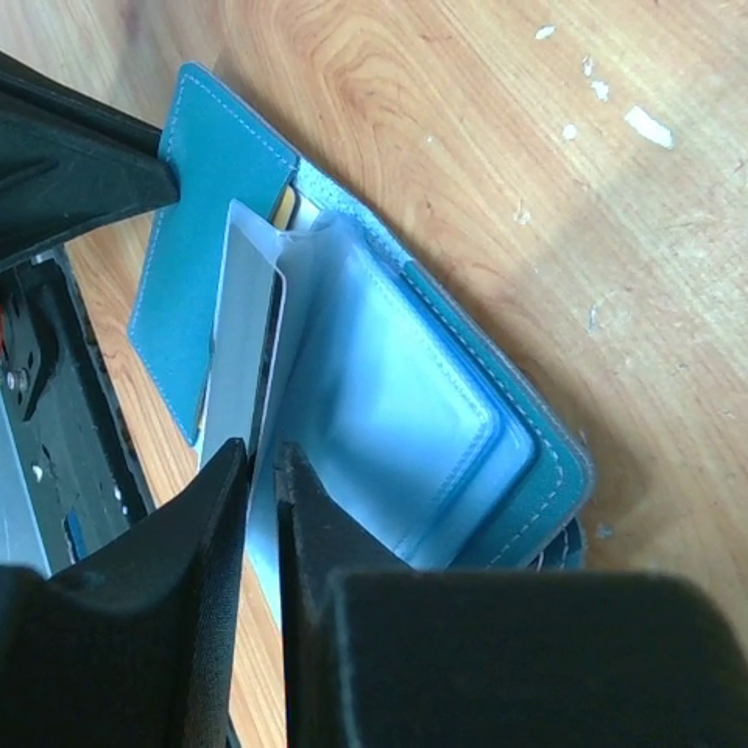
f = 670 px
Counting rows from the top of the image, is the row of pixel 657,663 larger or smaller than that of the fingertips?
larger
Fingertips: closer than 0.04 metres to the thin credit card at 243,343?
yes
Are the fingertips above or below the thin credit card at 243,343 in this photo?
below
